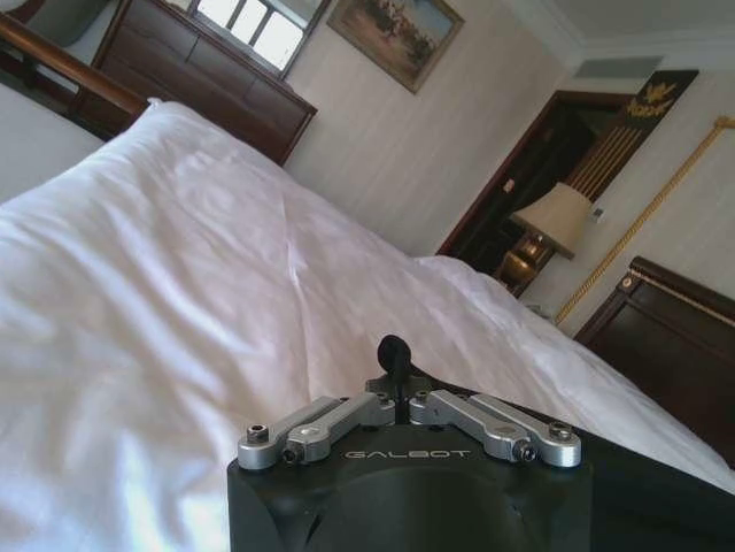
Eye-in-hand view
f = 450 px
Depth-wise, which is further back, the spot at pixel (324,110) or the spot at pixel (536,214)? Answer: The spot at pixel (324,110).
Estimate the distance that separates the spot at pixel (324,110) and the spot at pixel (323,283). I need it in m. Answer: 2.89 meters.
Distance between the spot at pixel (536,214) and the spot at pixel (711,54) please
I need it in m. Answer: 1.34 meters.
